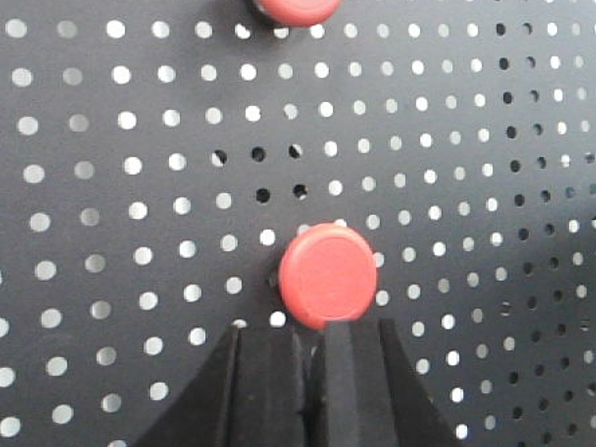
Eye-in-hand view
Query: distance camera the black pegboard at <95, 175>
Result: ~22.3cm.
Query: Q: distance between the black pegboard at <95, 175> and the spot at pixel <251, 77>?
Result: ~6.8cm.
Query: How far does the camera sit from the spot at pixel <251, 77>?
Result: ~24.8cm.
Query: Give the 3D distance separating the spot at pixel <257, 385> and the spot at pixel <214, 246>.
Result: ~14.8cm.
